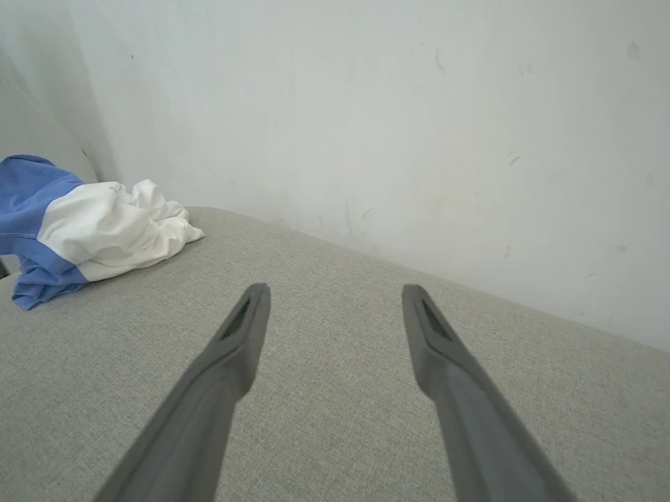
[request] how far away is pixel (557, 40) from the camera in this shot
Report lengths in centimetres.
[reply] 35.6 cm.
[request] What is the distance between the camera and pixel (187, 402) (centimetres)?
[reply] 7.0 cm.
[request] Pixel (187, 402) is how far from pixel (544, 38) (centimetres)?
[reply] 46.8 cm.
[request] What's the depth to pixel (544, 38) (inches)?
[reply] 14.2 in.
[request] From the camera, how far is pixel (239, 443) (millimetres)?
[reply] 224 mm.
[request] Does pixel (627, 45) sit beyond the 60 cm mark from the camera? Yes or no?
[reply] No.
